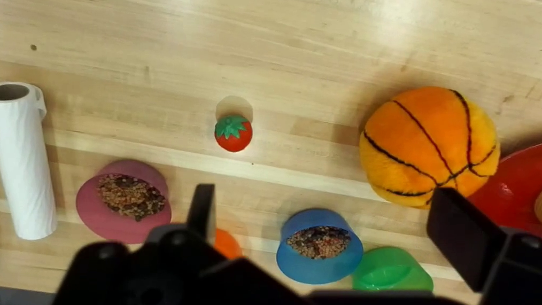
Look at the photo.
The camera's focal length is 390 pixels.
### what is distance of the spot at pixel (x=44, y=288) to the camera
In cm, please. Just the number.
63.4

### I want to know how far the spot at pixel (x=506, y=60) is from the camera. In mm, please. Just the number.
445

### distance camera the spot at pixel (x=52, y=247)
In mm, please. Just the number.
579

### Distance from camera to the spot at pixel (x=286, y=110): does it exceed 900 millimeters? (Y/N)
N

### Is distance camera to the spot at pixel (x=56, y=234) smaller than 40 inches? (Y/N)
Y

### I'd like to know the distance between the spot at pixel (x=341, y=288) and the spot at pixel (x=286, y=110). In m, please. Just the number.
0.346

